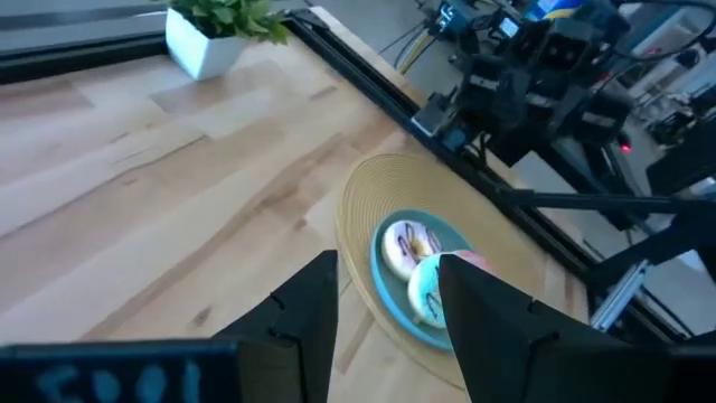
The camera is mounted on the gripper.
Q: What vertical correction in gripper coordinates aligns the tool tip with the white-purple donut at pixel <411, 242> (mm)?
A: down: 135
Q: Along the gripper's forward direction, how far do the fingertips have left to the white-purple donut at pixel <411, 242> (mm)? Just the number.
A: 296
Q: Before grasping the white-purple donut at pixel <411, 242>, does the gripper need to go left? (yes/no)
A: No.
